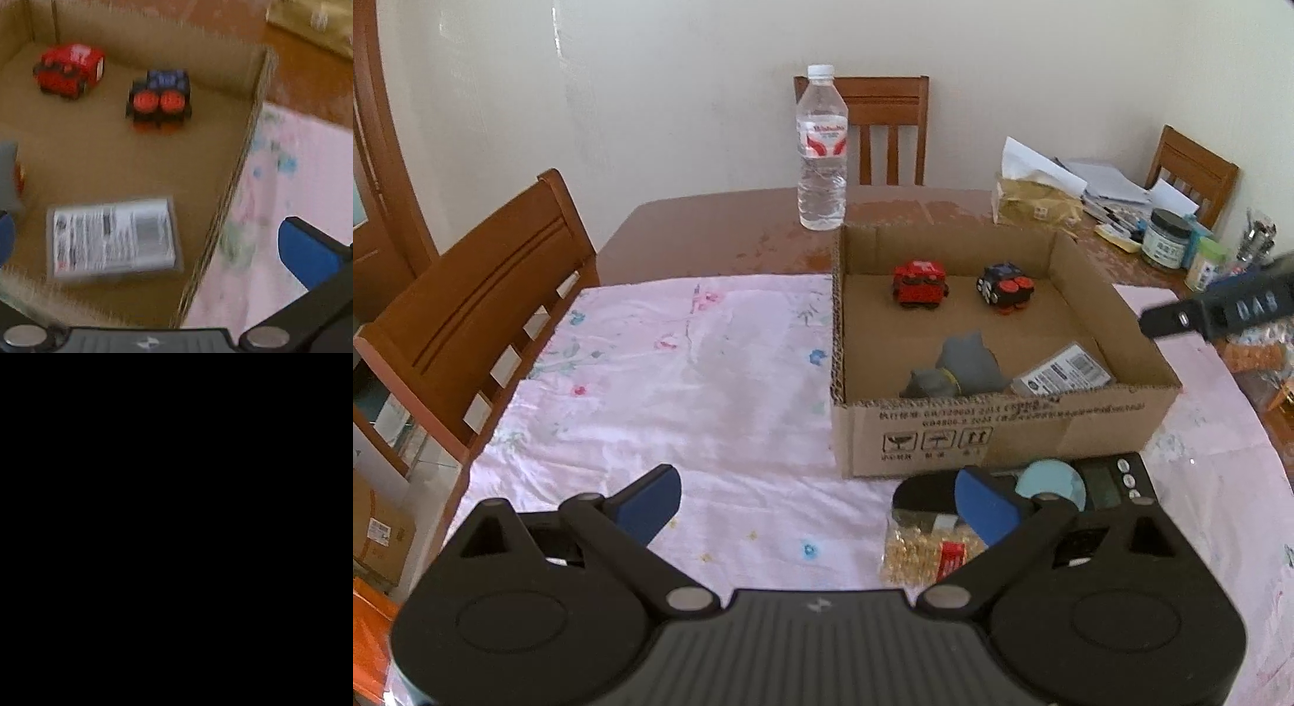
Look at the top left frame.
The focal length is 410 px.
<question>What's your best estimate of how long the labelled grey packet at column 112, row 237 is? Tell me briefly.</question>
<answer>Taking its longest dimension, the labelled grey packet at column 112, row 237 measures about 86mm.</answer>
